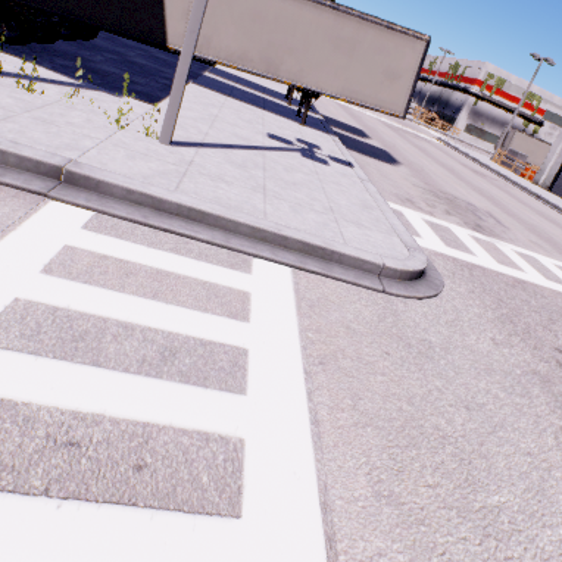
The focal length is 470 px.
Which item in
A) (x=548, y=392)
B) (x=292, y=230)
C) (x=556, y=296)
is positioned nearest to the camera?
(x=548, y=392)

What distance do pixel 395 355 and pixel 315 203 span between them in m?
3.94

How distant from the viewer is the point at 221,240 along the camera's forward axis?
20.1 ft

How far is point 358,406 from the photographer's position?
415 centimetres

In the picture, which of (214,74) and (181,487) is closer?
(181,487)

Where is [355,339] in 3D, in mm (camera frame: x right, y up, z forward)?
(841, -626, 5160)

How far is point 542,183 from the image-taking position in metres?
34.2

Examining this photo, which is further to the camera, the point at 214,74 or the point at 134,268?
the point at 214,74

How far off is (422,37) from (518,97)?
61163 millimetres

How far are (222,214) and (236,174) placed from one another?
7.04 feet

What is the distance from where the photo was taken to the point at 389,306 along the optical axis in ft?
20.3

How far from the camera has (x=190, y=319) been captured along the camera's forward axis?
14.9ft

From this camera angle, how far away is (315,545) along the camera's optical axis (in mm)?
2908

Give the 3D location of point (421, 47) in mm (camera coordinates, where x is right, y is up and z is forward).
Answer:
(4800, 7975, 15064)

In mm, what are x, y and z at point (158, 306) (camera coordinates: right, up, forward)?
(-1089, -218, 4563)

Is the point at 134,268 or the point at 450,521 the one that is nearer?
the point at 450,521

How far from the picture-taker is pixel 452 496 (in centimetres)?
355

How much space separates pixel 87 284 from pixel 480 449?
12.6 ft

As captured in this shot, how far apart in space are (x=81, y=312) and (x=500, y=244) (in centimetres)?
1095

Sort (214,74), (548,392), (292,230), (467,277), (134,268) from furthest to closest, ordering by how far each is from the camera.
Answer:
1. (214,74)
2. (467,277)
3. (292,230)
4. (548,392)
5. (134,268)

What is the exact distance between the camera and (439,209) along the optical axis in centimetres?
1326

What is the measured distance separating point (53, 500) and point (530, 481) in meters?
3.61

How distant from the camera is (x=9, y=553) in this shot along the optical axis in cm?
247
